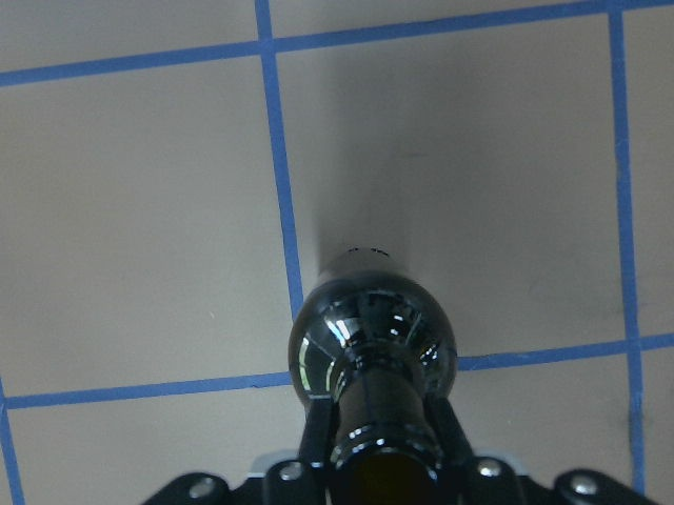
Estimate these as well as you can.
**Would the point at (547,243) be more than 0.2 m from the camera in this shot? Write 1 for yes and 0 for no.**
1

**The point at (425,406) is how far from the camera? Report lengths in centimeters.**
15.2 cm

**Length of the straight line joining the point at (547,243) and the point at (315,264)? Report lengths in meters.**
0.167 m

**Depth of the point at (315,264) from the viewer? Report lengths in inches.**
13.9 in

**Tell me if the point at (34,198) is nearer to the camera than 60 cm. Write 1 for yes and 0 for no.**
1

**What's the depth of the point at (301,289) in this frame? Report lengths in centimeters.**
35.7 cm

